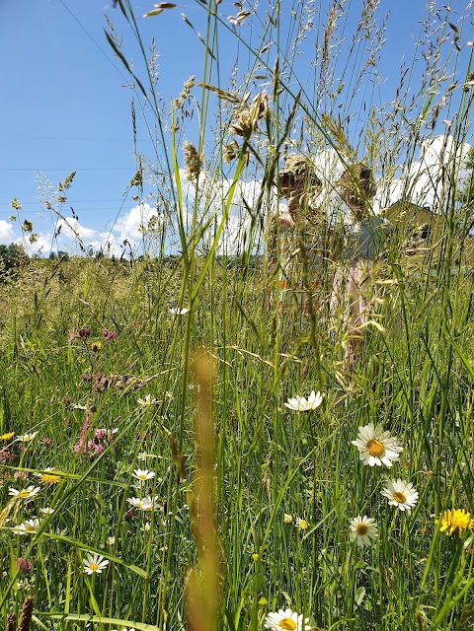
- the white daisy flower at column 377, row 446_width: 1.7 in.
